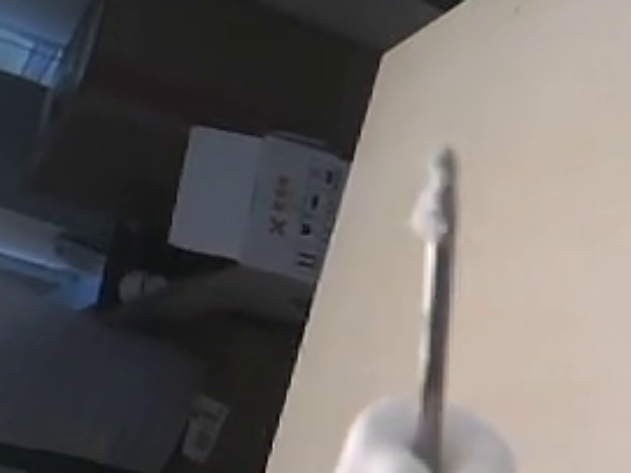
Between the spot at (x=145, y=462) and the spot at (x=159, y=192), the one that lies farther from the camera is the spot at (x=159, y=192).
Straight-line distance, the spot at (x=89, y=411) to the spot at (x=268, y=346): 1.1 feet.
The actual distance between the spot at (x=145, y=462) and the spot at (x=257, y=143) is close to 1.9 feet.
